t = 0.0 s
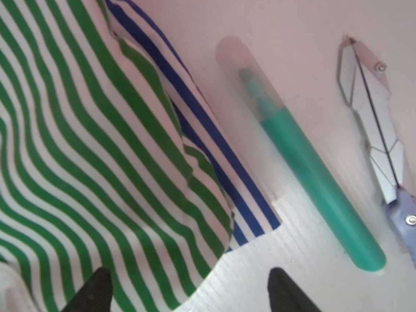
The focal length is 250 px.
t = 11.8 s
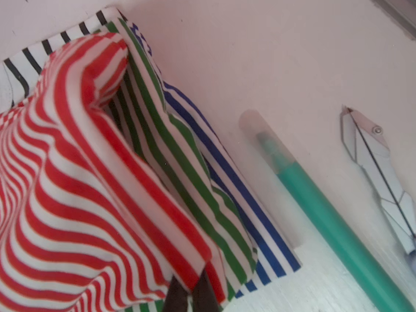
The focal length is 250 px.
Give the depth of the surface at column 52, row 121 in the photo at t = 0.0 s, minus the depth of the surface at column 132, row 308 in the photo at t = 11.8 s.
-4.8 centimeters
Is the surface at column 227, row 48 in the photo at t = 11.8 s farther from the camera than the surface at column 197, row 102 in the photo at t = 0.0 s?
yes
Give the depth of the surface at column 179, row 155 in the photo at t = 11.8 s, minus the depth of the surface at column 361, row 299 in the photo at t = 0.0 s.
-2.9 centimeters
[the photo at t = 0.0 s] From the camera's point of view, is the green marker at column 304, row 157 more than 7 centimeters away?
yes
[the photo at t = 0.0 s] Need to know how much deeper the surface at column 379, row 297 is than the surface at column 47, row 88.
5.9 centimeters
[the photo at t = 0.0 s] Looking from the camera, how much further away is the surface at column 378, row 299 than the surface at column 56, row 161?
5.2 centimeters
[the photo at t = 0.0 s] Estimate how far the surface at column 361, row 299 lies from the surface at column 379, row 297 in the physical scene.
0.9 centimeters
